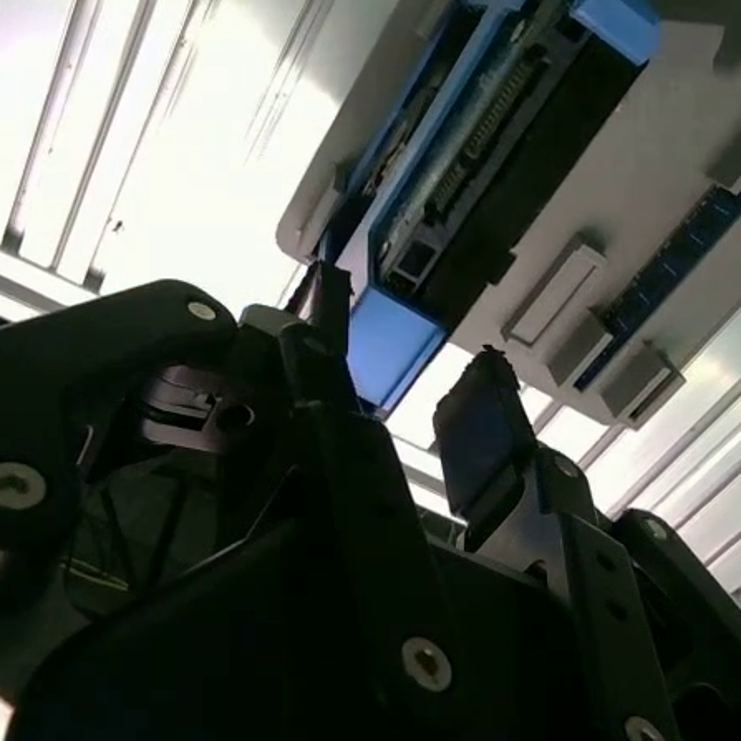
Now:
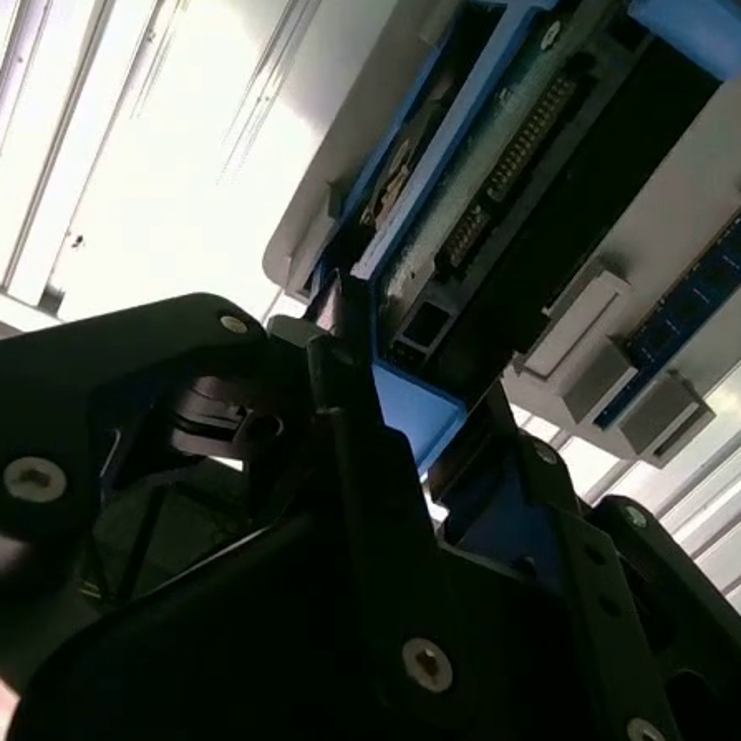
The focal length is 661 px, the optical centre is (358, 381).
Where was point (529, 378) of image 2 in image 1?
[516, 345]
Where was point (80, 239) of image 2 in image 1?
[120, 224]
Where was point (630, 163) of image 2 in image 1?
[558, 127]
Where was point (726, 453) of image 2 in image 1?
[711, 418]
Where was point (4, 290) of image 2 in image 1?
[53, 271]
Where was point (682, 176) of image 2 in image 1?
[655, 158]
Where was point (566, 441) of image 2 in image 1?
[556, 413]
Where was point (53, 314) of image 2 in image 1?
[95, 292]
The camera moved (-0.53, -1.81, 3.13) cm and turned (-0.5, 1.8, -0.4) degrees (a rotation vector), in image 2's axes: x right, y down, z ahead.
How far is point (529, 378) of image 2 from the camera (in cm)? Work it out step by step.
Match in image 1: (516, 345)
Lens distortion: small
Corrected for the turn = (516, 345) rotated by (0.5, -1.8, 0.4) degrees = (495, 341)
Parallax in y = 341 - 378 = -37 px
Pixels from centre = 341 - 381 = -40 px
Depth = (focal length * move down - pixels from centre * move ahead) / parallax = (661 * (-1.81) - (-40) * 3.13) / (-37) = (-1196.41 - (-125.2)) / (-37) = -1071.21 / (-37) = 29.0 cm
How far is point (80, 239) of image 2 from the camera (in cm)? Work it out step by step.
Match in image 1: (120, 224)
Lens distortion: small
Corrected for the turn = (120, 224) rotated by (0.5, -1.8, 0.4) degrees = (97, 214)
Parallax in y = 214 - 239 = -25 px
Pixels from centre = 214 - 381 = -167 px
Depth = (focal length * move down - pixels from centre * move ahead) / parallax = (661 * (-1.81) - (-167) * 3.13) / (-25) = (-1196.41 - (-522.71)) / (-25) = -673.7 / (-25) = 26.9 cm
